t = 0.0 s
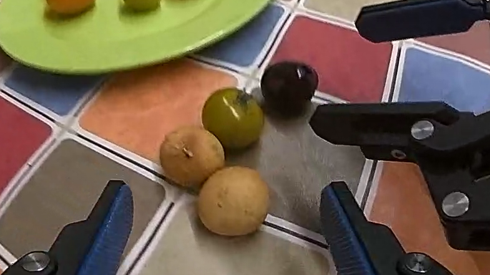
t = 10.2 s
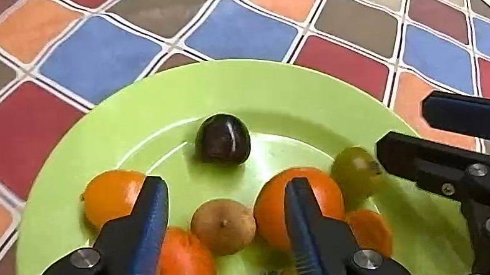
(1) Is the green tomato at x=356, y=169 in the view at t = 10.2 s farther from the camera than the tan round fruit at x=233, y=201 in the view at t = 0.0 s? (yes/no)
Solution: yes
